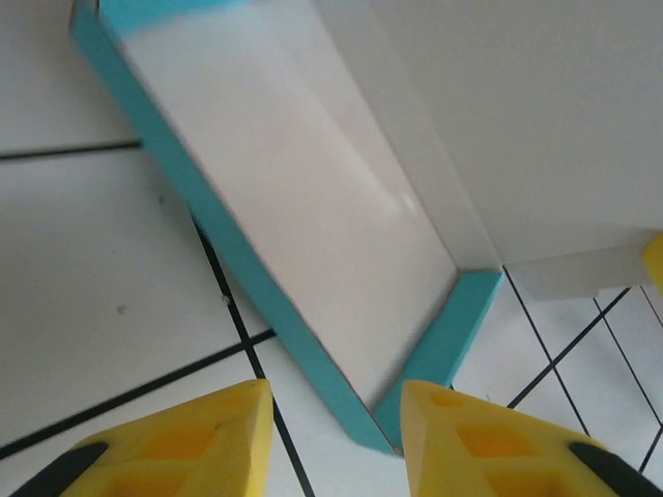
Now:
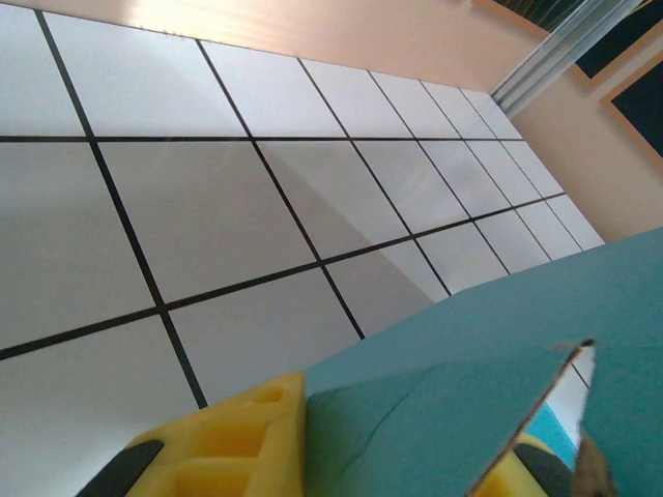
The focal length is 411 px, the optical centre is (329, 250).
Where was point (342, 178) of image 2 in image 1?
out of view
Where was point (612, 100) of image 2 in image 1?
out of view
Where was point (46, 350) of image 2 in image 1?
out of view
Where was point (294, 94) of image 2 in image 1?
out of view
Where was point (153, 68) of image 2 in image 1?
out of view
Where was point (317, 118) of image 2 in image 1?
out of view
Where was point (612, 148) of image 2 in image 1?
out of view
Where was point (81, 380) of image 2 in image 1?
out of view
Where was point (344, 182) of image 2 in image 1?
out of view
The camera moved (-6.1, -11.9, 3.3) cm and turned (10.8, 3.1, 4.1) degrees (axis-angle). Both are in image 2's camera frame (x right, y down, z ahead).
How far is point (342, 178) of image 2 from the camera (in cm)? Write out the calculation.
In image 1: out of view, so can't triangulate
Estimated depth ≈ 31.2 cm
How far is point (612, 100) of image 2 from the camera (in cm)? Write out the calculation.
In image 1: out of view, so can't triangulate
Estimated depth ≈ 56.9 cm
